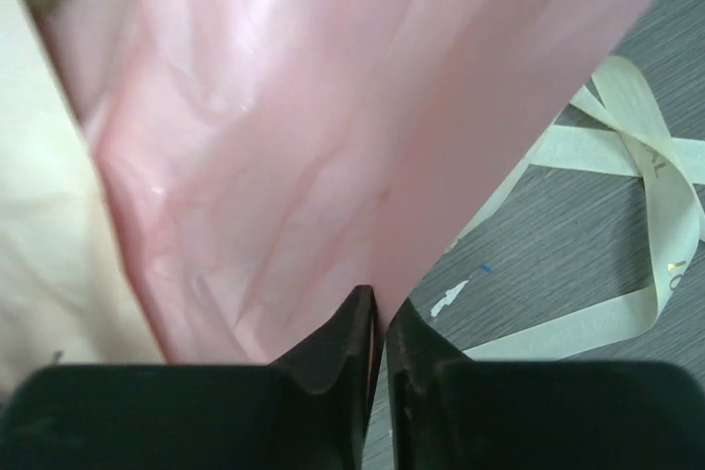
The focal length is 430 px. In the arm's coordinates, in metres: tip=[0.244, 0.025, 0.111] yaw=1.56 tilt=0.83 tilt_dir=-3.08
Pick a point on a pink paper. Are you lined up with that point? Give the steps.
Pink paper: pixel (311, 129)
Where the gripper would land if lowered vertically: (376, 297)
Error right in the picture: about -0.043 m
Error up in the picture: about 0.077 m
Picture right, in the arm's axes = (cos(yaw), sin(yaw)) = (cos(1.56), sin(1.56)) = (0.011, 1.000)
Picture up, in the arm's axes = (-sin(yaw), cos(yaw)) = (-1.000, 0.011)
Move = error right * picture right + error up * picture up = -0.043 * (0.011, 1.000) + 0.077 * (-1.000, 0.011) = (-0.077, -0.042) m
Target = tip + move = (0.244, 0.025) + (-0.077, -0.042) = (0.167, -0.017) m
Distance to move = sqrt((-0.077)^2 + (-0.042)^2) = 0.088 m
Lined up (within 0.02 m)? 0.088 >= 0.02, so no
